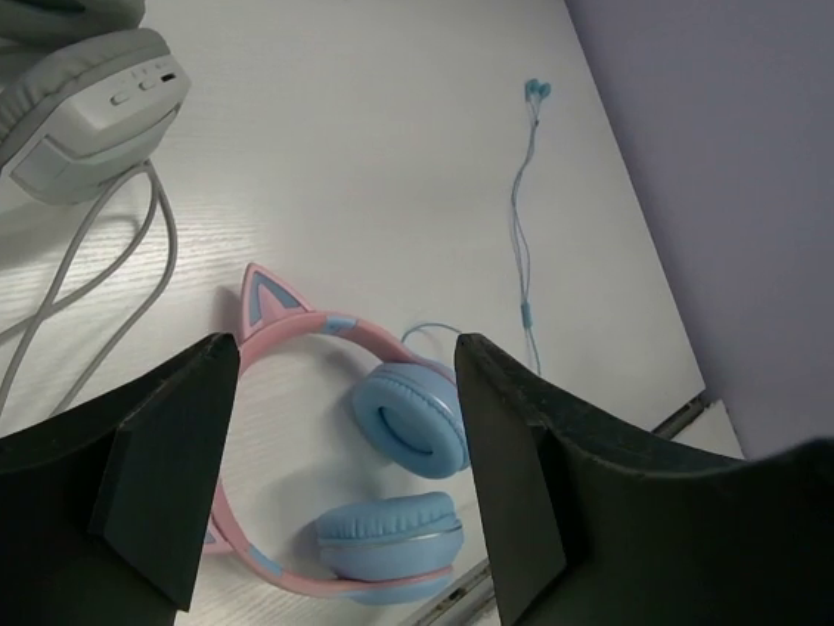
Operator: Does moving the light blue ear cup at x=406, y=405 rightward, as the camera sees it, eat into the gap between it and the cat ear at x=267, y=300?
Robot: no
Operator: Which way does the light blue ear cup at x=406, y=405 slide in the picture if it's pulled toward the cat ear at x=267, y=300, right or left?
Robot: left
